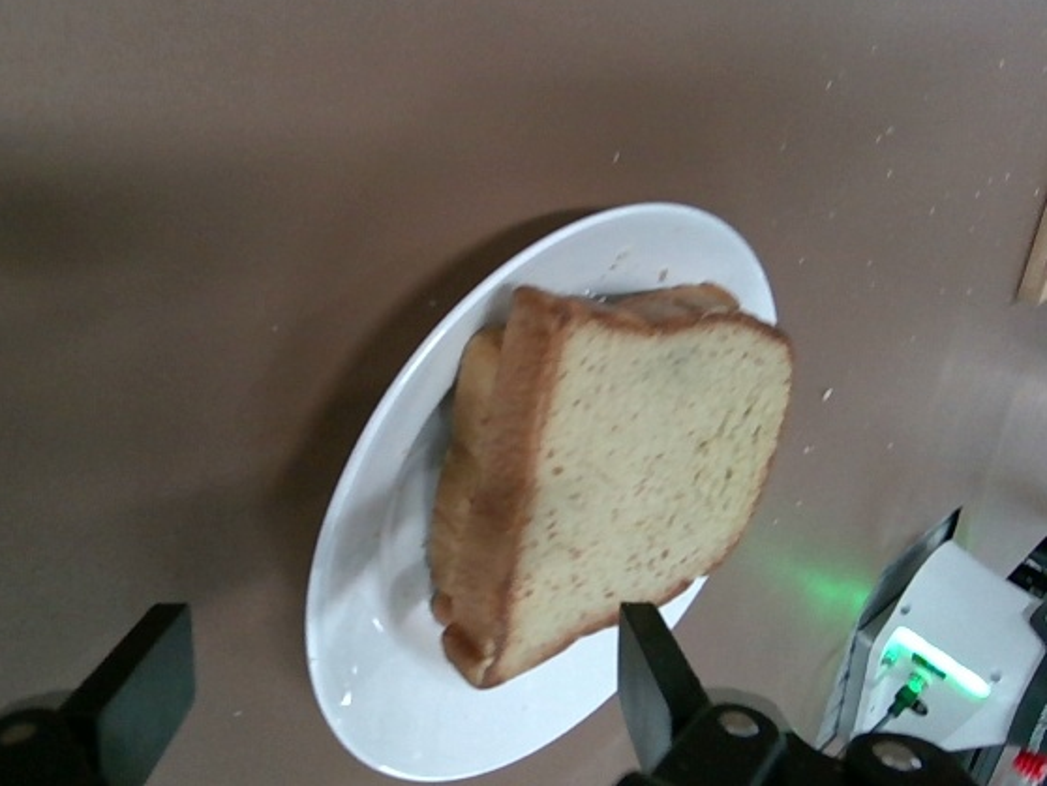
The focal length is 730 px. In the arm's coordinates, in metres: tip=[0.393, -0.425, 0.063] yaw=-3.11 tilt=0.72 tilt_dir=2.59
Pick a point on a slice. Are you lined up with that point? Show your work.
Slice: at (616, 447)
Where the gripper would land, going straight down: (331, 534)
Offset right in the image ≈ 0.079 m
Offset up in the image ≈ 0.008 m
Image right, in the arm's axes = (cos(yaw), sin(yaw)) = (cos(-3.11), sin(-3.11)) = (-1.000, -0.032)
Image up, in the arm's axes = (-sin(yaw), cos(yaw)) = (0.032, -1.000)
Move = offset right · image right + offset up · image up = 0.079 · (-1.000, -0.032) + 0.008 · (0.032, -1.000) = (-0.079, -0.011) m
New position = tip + move = (0.393, -0.425) + (-0.079, -0.011) = (0.314, -0.436) m
Distance to move = √((-0.079)² + (-0.011)²) = 0.080 m
Lined up (within 0.02 m)? 0.080 ≥ 0.02, so no
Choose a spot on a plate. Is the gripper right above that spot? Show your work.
Plate: at (394, 700)
Where the gripper would land, going straight down: (331, 534)
Offset right in the image ≈ 0.021 m
Offset up in the image ≈ -0.093 m
Image right, in the arm's axes = (cos(yaw), sin(yaw)) = (cos(-3.11), sin(-3.11)) = (-1.000, -0.032)
Image up, in the arm's axes = (-sin(yaw), cos(yaw)) = (0.032, -1.000)
Move = offset right · image right + offset up · image up = 0.021 · (-1.000, -0.032) + (-0.093) · (0.032, -1.000) = (-0.024, 0.092) m
New position = tip + move = (0.393, -0.425) + (-0.024, 0.092) = (0.369, -0.333) m
Distance to move = √((-0.024)² + 0.092²) = 0.095 m
Lined up (within 0.02 m)? 0.095 ≥ 0.02, so no
